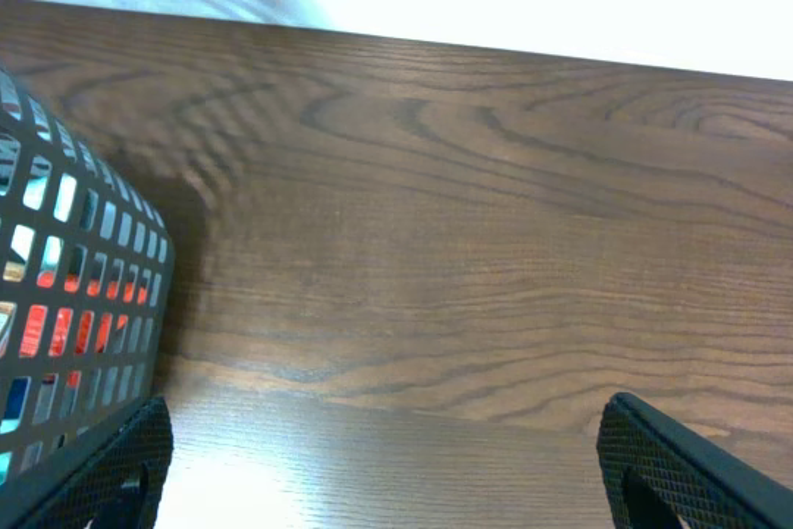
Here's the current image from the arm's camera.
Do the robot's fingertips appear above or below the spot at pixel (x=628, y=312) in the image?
Below.
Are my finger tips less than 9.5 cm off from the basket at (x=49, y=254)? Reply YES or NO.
NO.
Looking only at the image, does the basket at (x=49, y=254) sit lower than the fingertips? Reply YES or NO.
NO.
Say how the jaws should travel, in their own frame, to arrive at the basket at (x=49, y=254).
Left 17.4 cm, down 2.5 cm, forward 14.7 cm.
